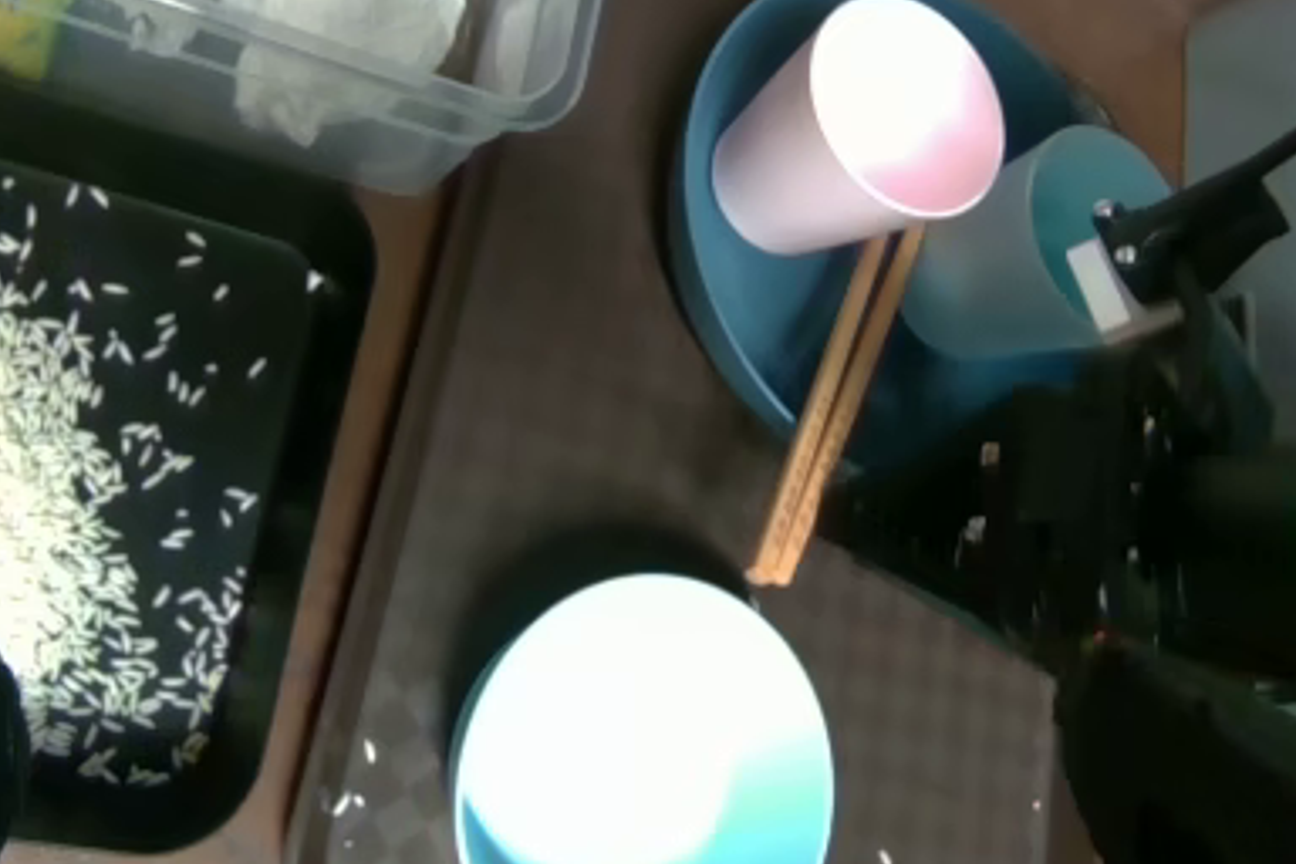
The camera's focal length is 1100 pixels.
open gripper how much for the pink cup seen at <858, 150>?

Maybe 0.094 meters.

